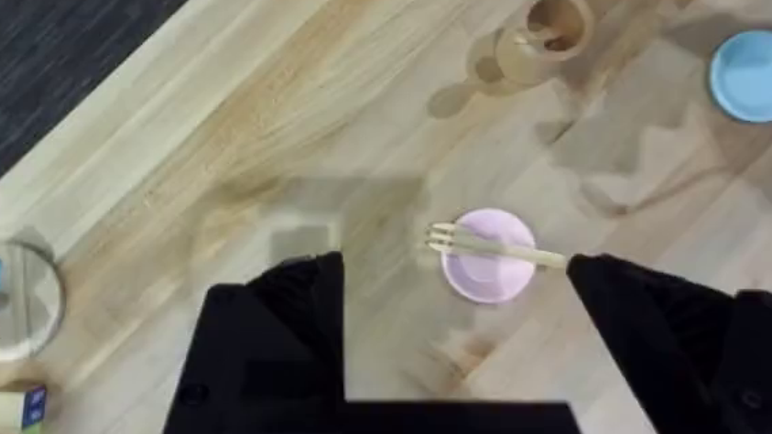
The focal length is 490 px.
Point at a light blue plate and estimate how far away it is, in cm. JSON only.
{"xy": [748, 58], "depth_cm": 42.8}
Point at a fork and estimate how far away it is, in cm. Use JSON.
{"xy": [452, 239], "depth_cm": 41.0}
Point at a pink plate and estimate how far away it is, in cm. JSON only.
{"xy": [489, 278], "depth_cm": 42.1}
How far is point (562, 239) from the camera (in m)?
0.427
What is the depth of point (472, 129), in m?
0.430
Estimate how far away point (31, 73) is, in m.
1.297
